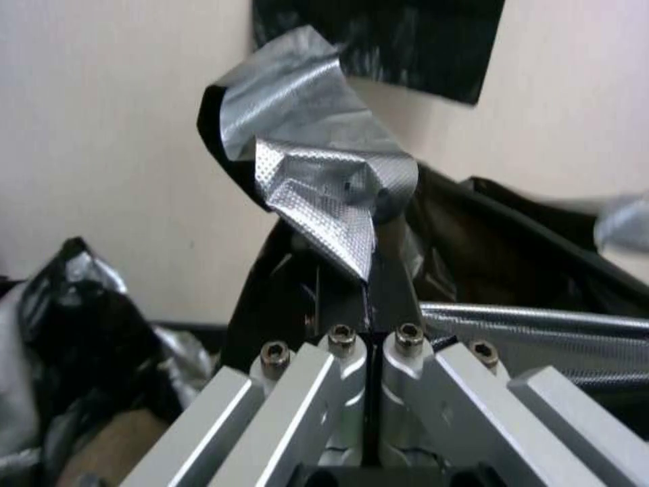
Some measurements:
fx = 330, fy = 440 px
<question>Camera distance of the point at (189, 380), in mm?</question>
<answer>437 millimeters from the camera.</answer>
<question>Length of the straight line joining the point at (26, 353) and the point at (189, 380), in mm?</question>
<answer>The distance is about 170 millimeters.</answer>
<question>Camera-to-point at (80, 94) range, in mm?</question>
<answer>414 millimeters.</answer>
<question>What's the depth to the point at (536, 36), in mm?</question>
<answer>475 millimeters.</answer>
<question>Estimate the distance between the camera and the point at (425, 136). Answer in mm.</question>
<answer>About 510 millimeters from the camera.</answer>
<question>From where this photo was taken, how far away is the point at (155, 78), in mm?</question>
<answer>It's roughly 421 millimeters from the lens.</answer>
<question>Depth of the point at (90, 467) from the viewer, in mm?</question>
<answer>About 417 millimeters from the camera.</answer>
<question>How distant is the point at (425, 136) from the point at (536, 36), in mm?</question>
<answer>Close to 186 millimeters.</answer>
